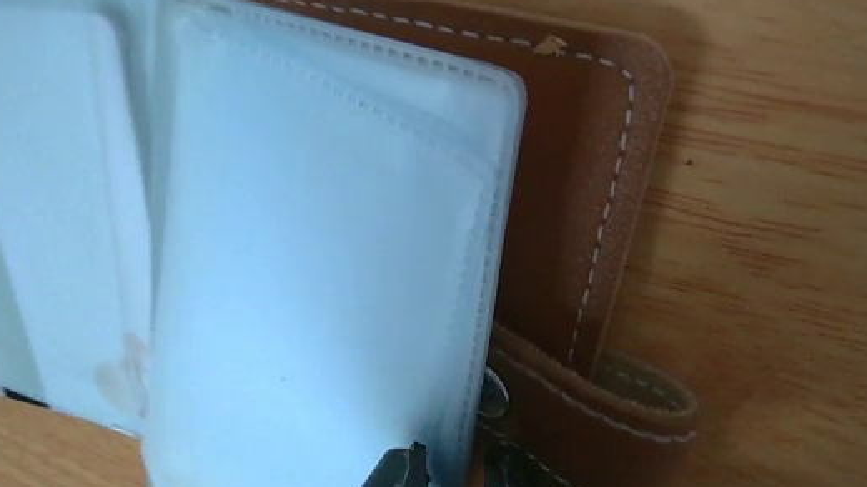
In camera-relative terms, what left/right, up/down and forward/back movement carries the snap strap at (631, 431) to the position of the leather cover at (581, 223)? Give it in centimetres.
left by 0.5 cm; up by 2.5 cm; forward by 0.3 cm
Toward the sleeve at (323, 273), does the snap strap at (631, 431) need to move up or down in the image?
up
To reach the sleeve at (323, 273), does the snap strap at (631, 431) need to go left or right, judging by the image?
left
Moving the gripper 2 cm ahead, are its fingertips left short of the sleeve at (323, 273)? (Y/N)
N
